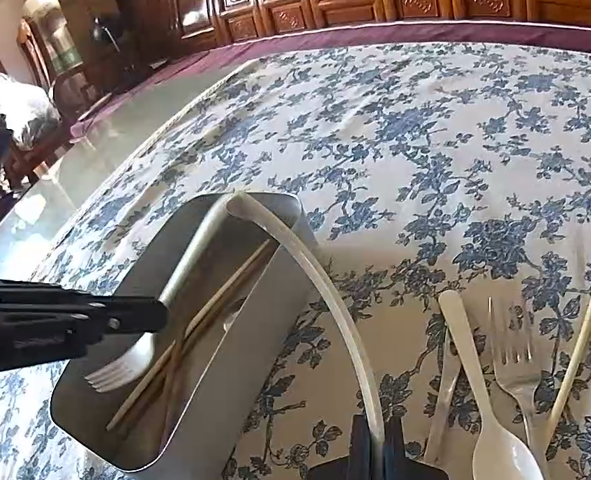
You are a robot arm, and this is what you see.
In the depth comparison of the surface at <575, 442> and the surface at <580, 221>, the closer one is the surface at <575, 442>.
The depth of the surface at <328, 100> is 55 cm.
In camera coordinates, the surface at <564, 421> has a depth of 18 cm.
Judging by eye, the surface at <395, 343> is 25 cm from the camera.
Between the surface at <144, 257> and the surface at <540, 452>, the more distant from the lens is the surface at <144, 257>.
